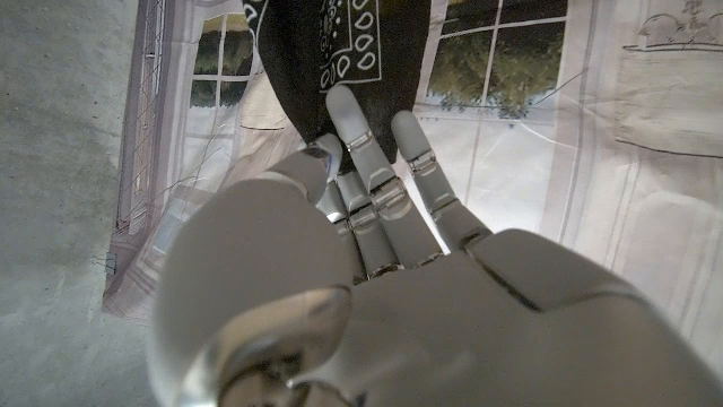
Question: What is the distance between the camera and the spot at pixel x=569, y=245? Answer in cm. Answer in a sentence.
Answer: The photo places the spot at pixel x=569, y=245 at a depth of 27.0 centimetres.

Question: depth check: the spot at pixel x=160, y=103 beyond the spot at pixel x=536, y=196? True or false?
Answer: true

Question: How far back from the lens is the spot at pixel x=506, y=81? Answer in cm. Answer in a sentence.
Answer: The camera sees the spot at pixel x=506, y=81 at a depth of 30.9 centimetres.

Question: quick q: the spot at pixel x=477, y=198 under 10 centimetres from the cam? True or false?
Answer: false

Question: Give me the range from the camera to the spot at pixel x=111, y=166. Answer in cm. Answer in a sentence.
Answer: The camera depth at the spot at pixel x=111, y=166 is 71.9 centimetres.

